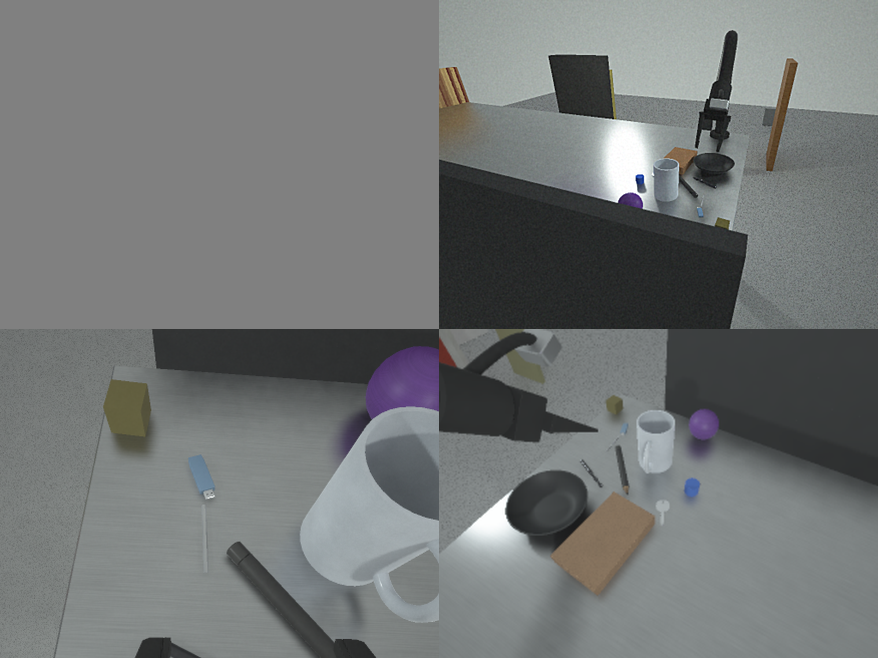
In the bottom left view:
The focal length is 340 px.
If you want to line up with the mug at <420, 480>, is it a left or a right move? Right
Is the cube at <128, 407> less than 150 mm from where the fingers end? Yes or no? No
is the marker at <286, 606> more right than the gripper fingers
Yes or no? Yes
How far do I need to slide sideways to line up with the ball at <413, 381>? Right: 13.7 cm
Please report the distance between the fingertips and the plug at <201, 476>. 18.4 cm
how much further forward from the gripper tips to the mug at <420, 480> 12.8 cm
